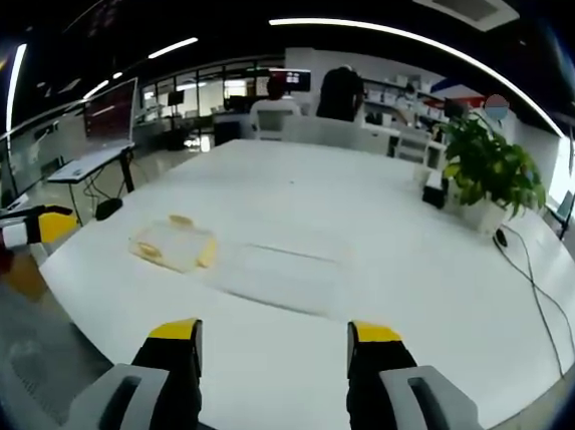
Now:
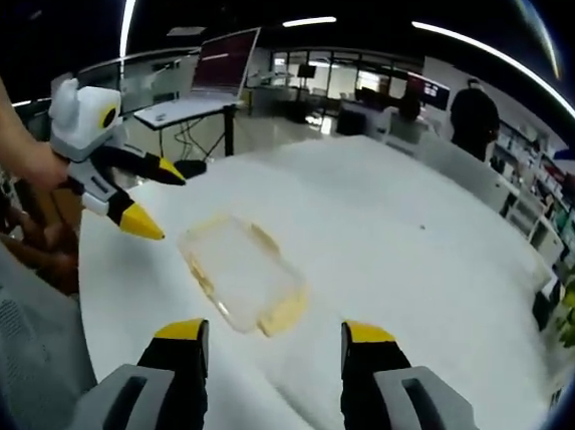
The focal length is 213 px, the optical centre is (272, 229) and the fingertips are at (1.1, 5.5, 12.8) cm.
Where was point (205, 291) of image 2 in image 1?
[156, 263]
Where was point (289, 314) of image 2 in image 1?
[213, 252]
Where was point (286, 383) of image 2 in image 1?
[231, 287]
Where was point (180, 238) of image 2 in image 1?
[126, 245]
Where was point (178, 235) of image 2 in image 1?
[124, 244]
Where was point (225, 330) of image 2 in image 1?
[177, 276]
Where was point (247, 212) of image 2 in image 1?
[164, 215]
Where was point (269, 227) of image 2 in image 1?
[181, 217]
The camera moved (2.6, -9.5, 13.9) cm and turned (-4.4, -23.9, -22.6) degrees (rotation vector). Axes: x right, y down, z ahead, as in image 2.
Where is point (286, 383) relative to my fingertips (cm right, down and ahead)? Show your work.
Same point in image 1: (231, 287)
Lens distortion: too large to triangulate
Depth by eye ≈ 16.5 cm
Right of the camera ≈ 1.3 cm
Down from the camera ≈ 14.8 cm
From the fingertips = (right, down, depth) - fingertips = (1.3, 14.8, 16.5) - (1.1, 5.5, 12.8) = (0.2, 9.3, 3.7) cm
Between the fingers? no
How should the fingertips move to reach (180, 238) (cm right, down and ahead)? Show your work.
Same point in image 1: (126, 245)
Lens distortion: too large to triangulate
Depth by eye ≈ 30.7 cm
Right of the camera ≈ -14.2 cm
Down from the camera ≈ 1.3 cm
From the fingertips = (right, down, depth) - fingertips = (-14.2, 1.3, 30.7) - (1.1, 5.5, 12.8) = (-15.3, -4.2, 17.9) cm
Between the fingers? no
